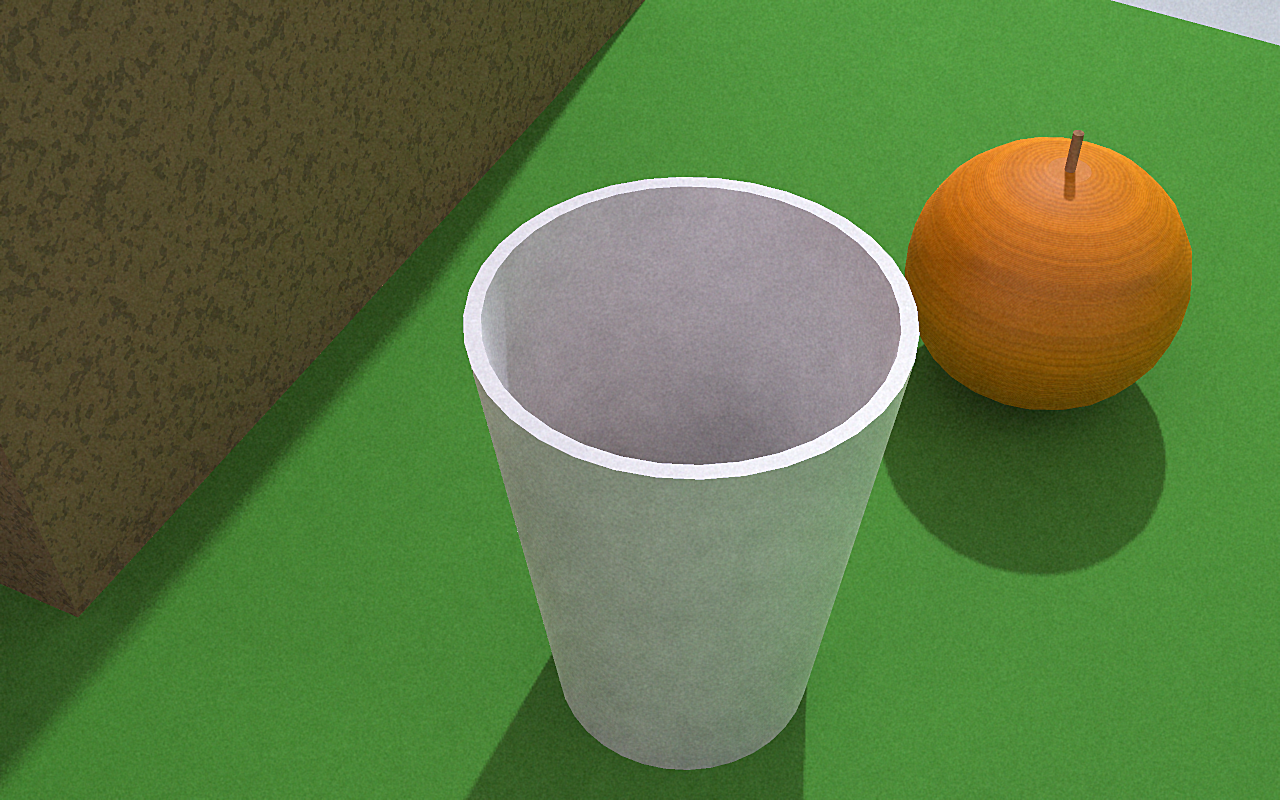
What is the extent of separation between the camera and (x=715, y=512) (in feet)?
0.764

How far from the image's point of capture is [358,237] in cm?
39.5

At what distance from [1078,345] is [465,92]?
18.8 cm

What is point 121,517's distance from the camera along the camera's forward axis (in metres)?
0.337

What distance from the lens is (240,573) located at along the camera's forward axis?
0.342 meters

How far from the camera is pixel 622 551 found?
9.62 inches

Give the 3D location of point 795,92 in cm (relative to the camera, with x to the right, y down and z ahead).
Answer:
(5.0, -9.9, 48.2)

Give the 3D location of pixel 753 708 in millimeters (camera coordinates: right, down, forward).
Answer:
(22, 60, 290)

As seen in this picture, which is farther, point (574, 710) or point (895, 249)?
point (895, 249)

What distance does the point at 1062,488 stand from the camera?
1.176 feet

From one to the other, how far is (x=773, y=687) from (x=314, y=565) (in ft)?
0.382

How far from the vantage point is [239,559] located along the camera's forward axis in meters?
0.345

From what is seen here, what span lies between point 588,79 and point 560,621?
255 millimetres

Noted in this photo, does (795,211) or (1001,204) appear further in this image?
(1001,204)

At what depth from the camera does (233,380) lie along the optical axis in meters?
0.361

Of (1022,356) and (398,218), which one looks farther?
(398,218)

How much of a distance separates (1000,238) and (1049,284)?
0.61 inches

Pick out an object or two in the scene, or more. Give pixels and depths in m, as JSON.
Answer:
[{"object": "cup", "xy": [692, 377], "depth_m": 0.305}]
